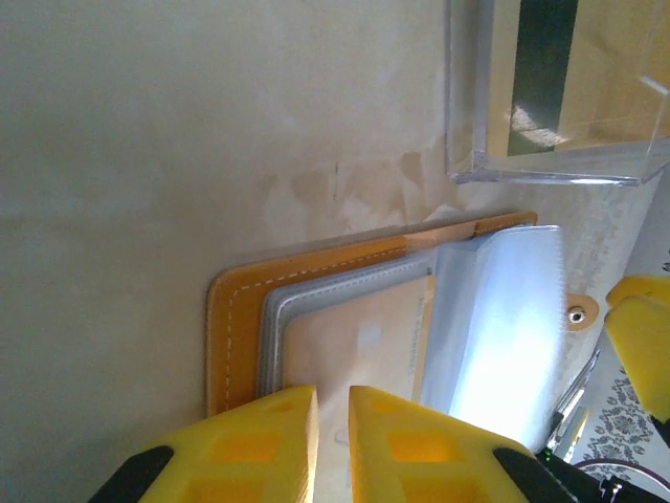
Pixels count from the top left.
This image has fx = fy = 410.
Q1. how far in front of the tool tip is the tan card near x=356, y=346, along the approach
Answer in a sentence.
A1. The approach depth from the fingertips to the tan card near x=356, y=346 is about 1.2cm.

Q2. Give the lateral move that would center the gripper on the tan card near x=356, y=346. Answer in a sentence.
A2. The horizontal offset in the image from the tool tip to the tan card near x=356, y=346 is 0.6cm to the right.

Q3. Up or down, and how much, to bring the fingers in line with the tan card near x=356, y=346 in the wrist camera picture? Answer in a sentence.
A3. In the wrist camera image, the vertical offset of the tan card near x=356, y=346 from the gripper's pointing line is 0.7cm up.

